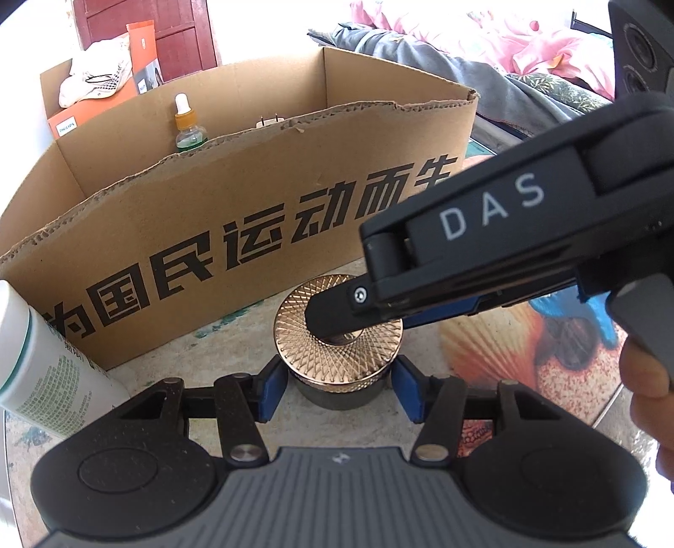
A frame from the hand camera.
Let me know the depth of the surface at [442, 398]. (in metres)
0.085 metres.
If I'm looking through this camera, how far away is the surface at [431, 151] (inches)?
6.8 inches.
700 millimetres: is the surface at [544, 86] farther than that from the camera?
No.
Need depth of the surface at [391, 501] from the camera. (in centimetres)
4.7 centimetres.
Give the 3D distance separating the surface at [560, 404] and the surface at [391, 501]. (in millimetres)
165 millimetres.
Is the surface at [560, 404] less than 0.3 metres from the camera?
Yes.
